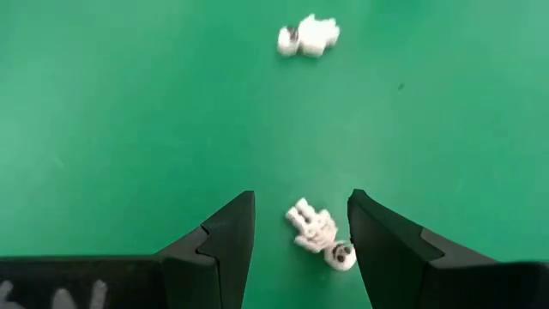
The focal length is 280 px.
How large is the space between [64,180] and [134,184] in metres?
0.028

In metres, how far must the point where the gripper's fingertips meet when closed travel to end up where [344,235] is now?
0.030

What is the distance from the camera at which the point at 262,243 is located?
117 millimetres

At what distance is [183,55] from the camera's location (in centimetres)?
14.6

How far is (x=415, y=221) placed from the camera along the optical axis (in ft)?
0.424

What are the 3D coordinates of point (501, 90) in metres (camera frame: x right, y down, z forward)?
(0.134, -0.039, 0.164)

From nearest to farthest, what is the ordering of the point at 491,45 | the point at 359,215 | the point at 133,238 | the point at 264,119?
the point at 359,215, the point at 133,238, the point at 264,119, the point at 491,45

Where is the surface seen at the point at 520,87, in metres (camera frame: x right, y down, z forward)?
(0.147, -0.041, 0.166)

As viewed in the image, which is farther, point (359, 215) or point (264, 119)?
point (264, 119)

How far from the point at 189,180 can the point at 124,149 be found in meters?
0.032

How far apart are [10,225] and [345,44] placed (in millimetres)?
181

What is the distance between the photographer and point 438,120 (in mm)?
152

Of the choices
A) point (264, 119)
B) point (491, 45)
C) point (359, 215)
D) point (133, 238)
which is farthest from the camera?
point (491, 45)

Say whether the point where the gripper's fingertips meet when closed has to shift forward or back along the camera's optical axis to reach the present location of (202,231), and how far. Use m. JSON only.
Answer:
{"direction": "back", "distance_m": 0.039}

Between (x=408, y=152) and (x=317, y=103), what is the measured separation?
53 mm

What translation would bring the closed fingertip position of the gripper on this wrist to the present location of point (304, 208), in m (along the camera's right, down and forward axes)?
(0.001, 0.005, 0.014)

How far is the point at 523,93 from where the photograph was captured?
16.5 centimetres

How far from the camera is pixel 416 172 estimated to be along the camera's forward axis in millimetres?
138

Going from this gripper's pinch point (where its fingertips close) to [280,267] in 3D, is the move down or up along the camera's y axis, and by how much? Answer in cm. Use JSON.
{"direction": "down", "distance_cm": 2.8}

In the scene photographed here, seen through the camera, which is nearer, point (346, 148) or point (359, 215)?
point (359, 215)

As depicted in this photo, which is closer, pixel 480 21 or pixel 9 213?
pixel 9 213

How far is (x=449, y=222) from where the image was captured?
131 mm

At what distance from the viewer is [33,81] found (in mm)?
130

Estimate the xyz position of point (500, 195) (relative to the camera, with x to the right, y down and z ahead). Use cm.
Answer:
(11.3, 2.0, 13.9)

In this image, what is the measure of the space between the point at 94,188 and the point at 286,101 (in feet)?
0.314

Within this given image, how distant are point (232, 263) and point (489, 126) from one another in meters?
0.160

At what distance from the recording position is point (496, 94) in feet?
0.532
